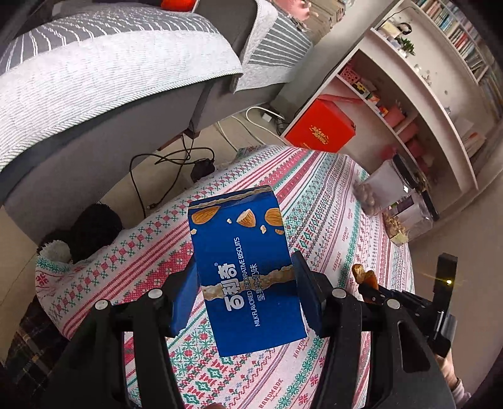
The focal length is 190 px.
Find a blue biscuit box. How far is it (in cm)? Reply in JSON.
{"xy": [245, 269], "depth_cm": 10.2}
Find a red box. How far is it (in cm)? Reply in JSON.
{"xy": [323, 128], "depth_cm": 86.4}
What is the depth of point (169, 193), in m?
0.50
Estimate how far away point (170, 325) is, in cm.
6.1
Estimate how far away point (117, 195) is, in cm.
40.6
